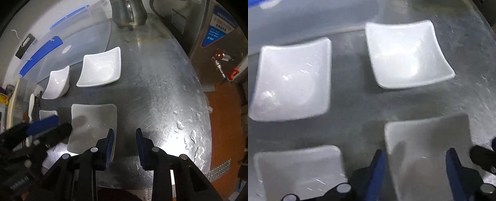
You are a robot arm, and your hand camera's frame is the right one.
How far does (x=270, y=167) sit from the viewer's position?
0.143m

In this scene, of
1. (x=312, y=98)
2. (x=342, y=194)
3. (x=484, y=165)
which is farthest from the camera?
(x=312, y=98)

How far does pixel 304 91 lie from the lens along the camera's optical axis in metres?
0.198

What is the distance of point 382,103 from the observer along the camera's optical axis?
0.205 meters

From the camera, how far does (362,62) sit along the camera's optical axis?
0.740ft

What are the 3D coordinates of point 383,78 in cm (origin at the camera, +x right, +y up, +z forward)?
(1.1, 2.2, 19.0)

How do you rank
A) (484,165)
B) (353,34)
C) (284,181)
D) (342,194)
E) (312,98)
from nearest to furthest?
(342,194) < (484,165) < (284,181) < (312,98) < (353,34)

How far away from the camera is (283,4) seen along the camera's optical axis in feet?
0.546

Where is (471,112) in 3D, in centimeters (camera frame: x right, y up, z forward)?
(12.3, -1.5, 20.5)

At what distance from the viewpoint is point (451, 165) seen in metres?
0.097

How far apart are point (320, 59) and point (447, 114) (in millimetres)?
158

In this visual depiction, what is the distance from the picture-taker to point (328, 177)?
14.8cm

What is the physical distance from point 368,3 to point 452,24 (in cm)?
15.0

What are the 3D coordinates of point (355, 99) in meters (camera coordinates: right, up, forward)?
(-0.018, 0.001, 0.206)

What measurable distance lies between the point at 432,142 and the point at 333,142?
0.100 meters

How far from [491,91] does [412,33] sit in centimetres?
13.7

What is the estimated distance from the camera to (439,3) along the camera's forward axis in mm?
287

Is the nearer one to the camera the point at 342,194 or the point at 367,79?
the point at 342,194

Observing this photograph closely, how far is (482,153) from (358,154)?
0.118 m

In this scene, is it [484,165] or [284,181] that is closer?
[484,165]

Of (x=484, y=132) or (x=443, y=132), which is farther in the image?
(x=484, y=132)

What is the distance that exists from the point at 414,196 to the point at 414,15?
0.253 meters

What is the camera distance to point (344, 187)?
8.3cm
